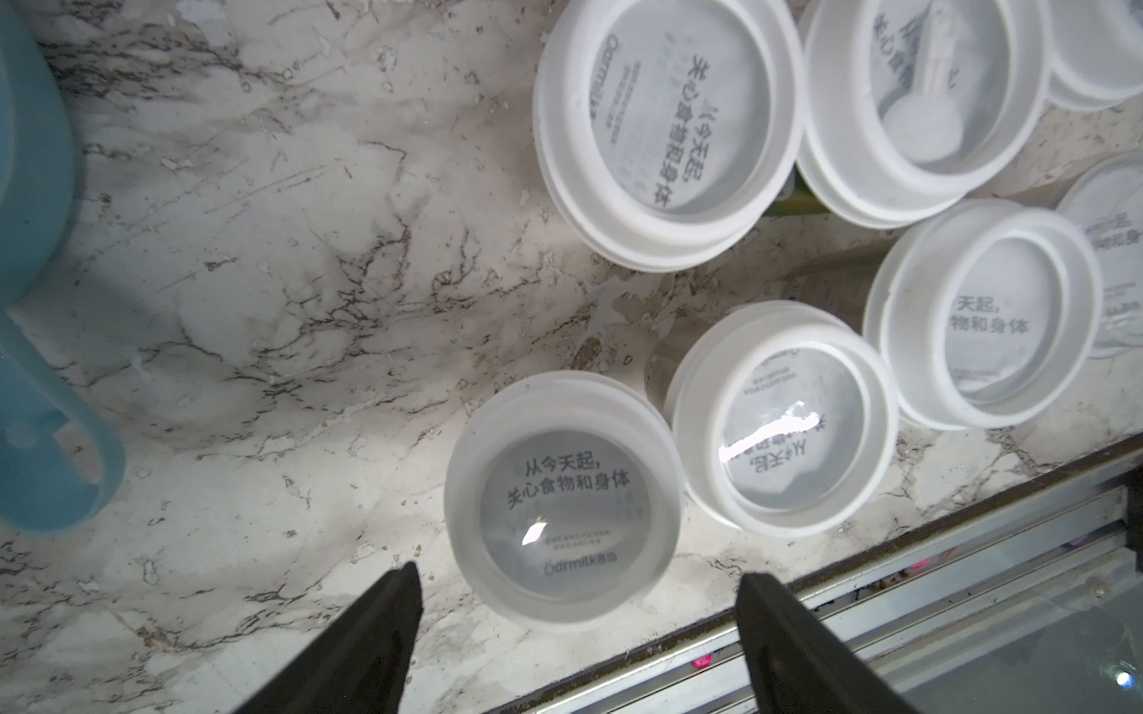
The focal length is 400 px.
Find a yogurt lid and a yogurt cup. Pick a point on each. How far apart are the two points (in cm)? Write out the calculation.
Yogurt lid: pixel (565, 467), depth ≈ 9.9 cm
Yogurt cup: pixel (668, 97), depth ≈ 9.7 cm
Gap in the image plane ≈ 8.8 cm
Depth gap = 9.9 − 9.7 = 0.2 cm
Total distance = √(gap in the image plane² + depth gap²) = √(8.8² + 0.2²) = 8.8 cm
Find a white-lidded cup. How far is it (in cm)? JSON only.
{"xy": [867, 38], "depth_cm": 10.1}
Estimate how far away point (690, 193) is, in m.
0.100
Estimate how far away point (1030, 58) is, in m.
0.109
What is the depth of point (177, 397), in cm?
16.0
